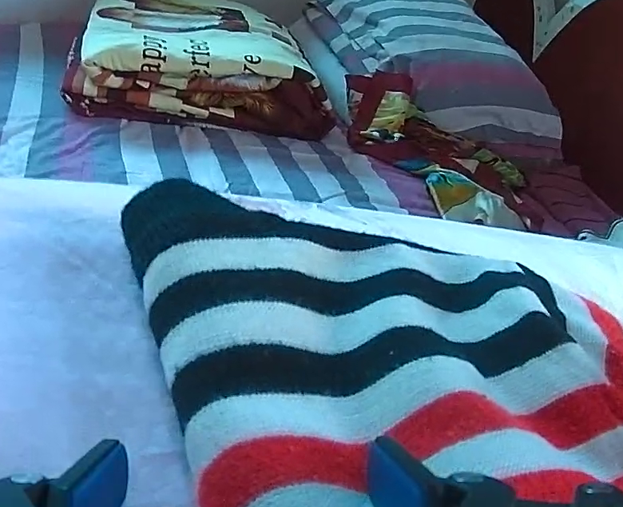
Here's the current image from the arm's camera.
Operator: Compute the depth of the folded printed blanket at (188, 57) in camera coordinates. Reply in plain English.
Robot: Around 1007 mm.
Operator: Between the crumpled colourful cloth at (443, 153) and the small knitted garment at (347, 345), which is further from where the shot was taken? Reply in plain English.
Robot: That would be the crumpled colourful cloth.
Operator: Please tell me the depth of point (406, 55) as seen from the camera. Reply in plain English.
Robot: Somewhere near 1245 mm.
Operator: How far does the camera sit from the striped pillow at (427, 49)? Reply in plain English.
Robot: Close to 1249 mm.
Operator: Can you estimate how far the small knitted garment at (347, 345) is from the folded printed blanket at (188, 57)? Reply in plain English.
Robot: About 924 mm apart.
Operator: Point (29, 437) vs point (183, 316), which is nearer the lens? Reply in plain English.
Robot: The closer one is point (29, 437).
